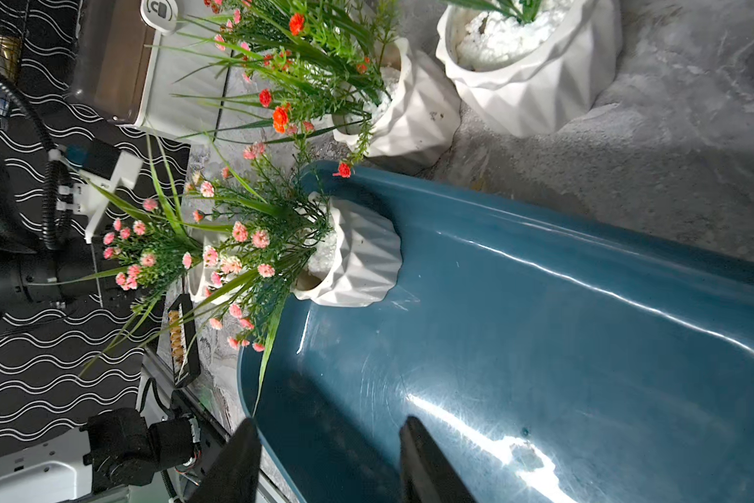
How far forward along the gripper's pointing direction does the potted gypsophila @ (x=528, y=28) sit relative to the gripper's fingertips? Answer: 6.5 inches
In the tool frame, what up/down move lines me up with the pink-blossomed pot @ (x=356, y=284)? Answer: down 2.3 inches
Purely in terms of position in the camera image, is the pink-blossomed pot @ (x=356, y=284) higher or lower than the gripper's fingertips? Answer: higher
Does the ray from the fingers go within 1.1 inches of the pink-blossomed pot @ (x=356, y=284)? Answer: no
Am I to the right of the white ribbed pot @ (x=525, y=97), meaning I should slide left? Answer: no
